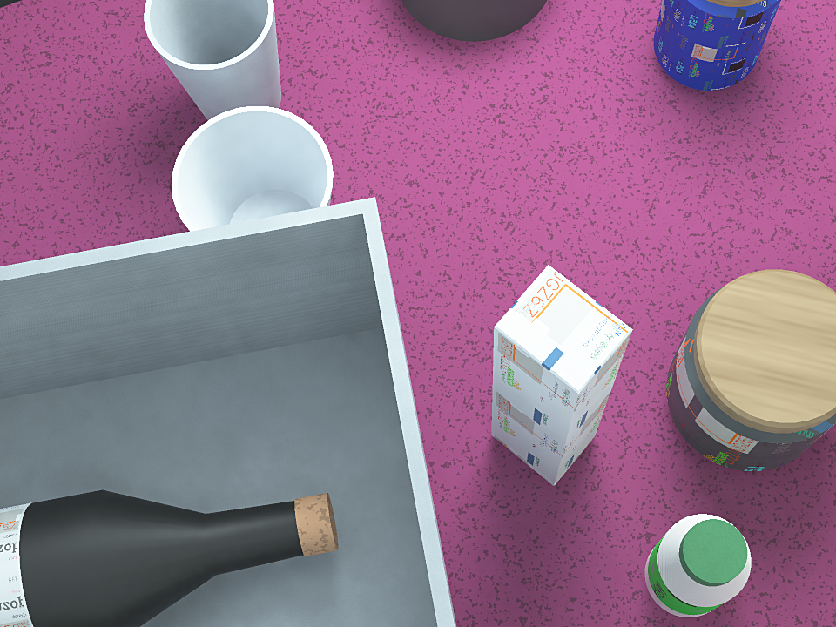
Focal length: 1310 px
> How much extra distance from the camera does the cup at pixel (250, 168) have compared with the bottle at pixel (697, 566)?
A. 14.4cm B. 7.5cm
A
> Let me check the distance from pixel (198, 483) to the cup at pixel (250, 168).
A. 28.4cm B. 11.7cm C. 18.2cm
C
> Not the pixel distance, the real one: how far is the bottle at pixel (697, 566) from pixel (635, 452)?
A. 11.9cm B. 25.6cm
A
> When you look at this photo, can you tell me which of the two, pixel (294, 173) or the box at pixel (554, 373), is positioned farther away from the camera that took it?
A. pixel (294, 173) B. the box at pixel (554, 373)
A
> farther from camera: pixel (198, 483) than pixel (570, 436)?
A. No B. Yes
B
